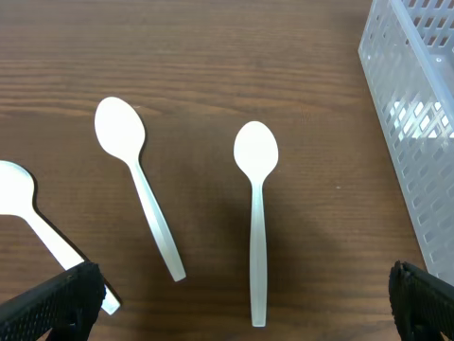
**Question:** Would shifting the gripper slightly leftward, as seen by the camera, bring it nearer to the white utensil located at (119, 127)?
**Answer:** yes

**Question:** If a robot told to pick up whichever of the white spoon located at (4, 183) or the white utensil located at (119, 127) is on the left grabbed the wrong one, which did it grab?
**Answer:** the white utensil

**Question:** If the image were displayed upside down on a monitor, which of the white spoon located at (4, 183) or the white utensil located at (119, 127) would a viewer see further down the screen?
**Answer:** the white utensil

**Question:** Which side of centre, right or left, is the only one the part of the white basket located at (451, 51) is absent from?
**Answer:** left

